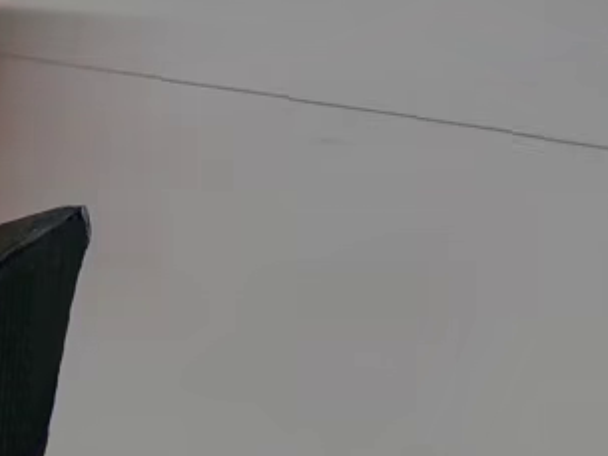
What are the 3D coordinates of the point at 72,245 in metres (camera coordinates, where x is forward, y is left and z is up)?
(0.099, 0.029, -0.002)

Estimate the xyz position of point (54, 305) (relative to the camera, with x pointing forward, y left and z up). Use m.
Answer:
(0.090, 0.029, -0.009)

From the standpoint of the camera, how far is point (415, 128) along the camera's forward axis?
0.304 m

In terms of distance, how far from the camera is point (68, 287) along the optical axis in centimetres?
9.7

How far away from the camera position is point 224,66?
1.047 ft

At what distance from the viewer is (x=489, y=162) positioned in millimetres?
295

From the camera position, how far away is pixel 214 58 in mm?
322

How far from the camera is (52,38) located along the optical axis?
1.042 feet

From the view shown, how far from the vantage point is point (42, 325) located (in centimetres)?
8.6

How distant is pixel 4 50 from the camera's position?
0.308 metres

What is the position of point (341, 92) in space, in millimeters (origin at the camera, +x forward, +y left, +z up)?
(316, -15, 55)

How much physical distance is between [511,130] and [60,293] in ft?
0.818

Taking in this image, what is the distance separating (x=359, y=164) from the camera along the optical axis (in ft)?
0.934
